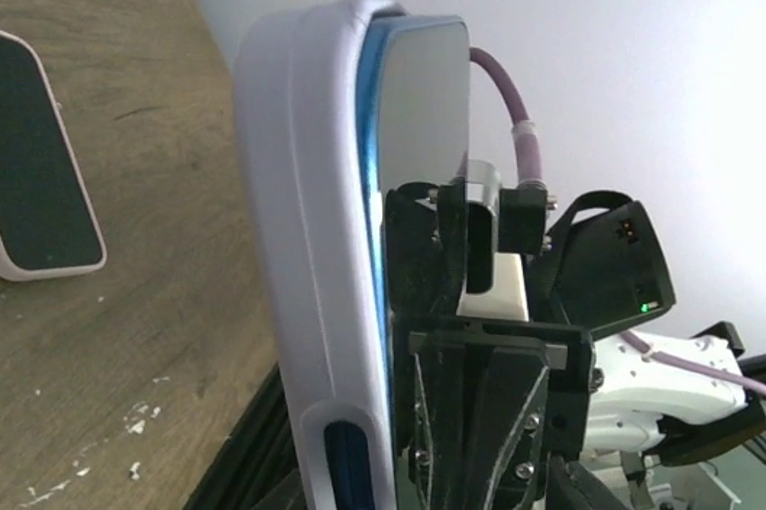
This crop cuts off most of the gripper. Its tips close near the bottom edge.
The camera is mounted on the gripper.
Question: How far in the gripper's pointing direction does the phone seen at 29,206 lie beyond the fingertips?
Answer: About 0.240 meters, forward only.

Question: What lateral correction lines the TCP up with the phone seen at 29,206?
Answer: Should be 0.234 meters left.

